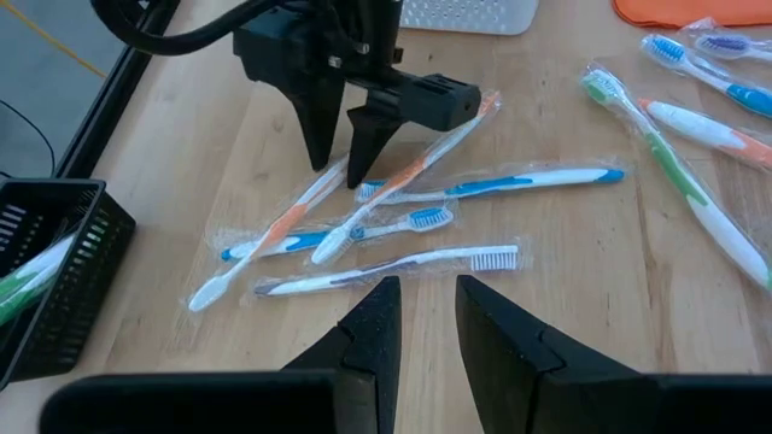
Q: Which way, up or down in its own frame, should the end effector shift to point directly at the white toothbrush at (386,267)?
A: Move the gripper down.
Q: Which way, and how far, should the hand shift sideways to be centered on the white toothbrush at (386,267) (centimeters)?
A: My estimate is 1.3 centimeters left.
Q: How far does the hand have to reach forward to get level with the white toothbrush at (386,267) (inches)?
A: It's 5.9 inches.
